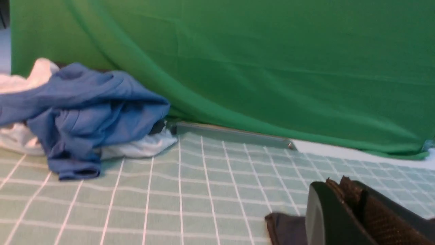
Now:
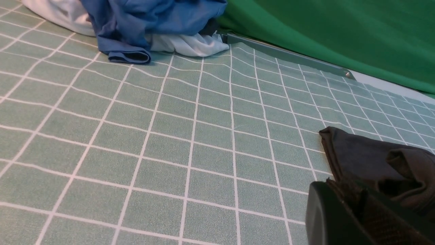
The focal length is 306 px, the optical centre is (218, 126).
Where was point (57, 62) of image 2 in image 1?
[7, 194]
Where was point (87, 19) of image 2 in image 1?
[37, 142]
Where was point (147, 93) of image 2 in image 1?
[97, 210]
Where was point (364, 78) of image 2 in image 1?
[306, 146]
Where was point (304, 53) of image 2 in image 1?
[248, 132]
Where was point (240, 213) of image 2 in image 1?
out of view
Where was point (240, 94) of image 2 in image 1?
[189, 190]
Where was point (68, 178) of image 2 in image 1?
out of view
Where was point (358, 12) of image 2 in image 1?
[286, 93]
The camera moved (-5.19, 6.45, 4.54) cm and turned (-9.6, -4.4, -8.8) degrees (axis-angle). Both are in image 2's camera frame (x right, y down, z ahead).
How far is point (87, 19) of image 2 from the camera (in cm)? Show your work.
Match in image 1: (37, 142)
Lens distortion: small
Without the rotation = (37, 142) rotated by (9.6, 4.4, 8.8) degrees = (69, 66)
Parallax in y = 66 − 19 = 47 px
Pixels from centre = 66 − 126 = -60 px
Depth = (focal length × move down − pixels from centre × move ahead) / parallax = (306 × 6.45 − (-60) × 4.54) / 47 = (1973.7 − (-272.4)) / 47 = 2246.1 / 47 = 47.8 cm
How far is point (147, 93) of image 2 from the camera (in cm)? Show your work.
Match in image 1: (97, 210)
Lens distortion: small
Without the rotation = (97, 210) rotated by (9.6, 4.4, 8.8) degrees = (119, 139)
Parallax in y = 139 − 93 = 46 px
Pixels from centre = 139 − 126 = 13 px
Depth = (focal length × move down − pixels from centre × move ahead) / parallax = (306 × 6.45 − 13 × 4.54) / 46 = (1973.7 − 59.02) / 46 = 1914.68 / 46 = 41.6 cm
